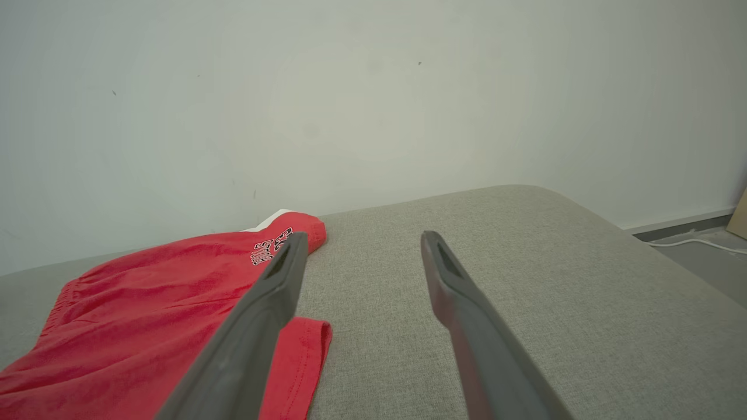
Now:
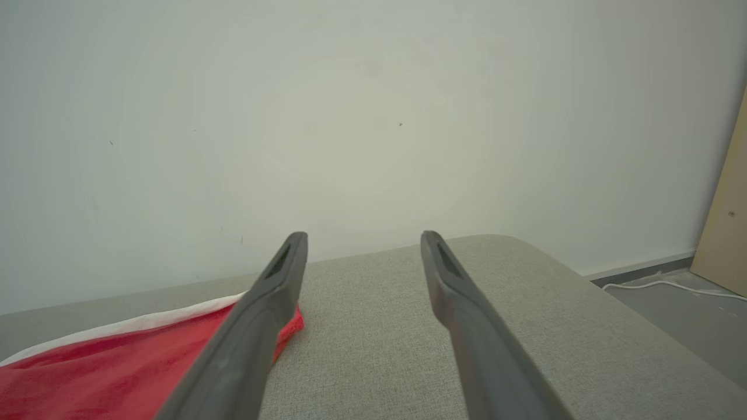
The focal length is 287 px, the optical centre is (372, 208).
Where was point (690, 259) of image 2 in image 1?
[727, 217]
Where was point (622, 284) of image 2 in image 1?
[652, 242]
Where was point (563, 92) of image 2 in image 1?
[606, 24]
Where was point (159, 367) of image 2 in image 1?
[171, 312]
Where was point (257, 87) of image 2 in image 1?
[261, 25]
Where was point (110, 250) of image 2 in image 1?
[126, 205]
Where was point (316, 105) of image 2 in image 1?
[325, 43]
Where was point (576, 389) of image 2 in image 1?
[614, 340]
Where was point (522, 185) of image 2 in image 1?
[552, 133]
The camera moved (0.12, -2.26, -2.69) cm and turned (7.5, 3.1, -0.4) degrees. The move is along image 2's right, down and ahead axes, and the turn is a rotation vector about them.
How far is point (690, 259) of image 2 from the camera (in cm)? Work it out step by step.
In image 1: (727, 217)
Lens distortion: too large to triangulate
Depth ≈ 85.8 cm
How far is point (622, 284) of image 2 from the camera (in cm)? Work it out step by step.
In image 1: (652, 242)
Lens distortion: too large to triangulate
Depth ≈ 84.8 cm
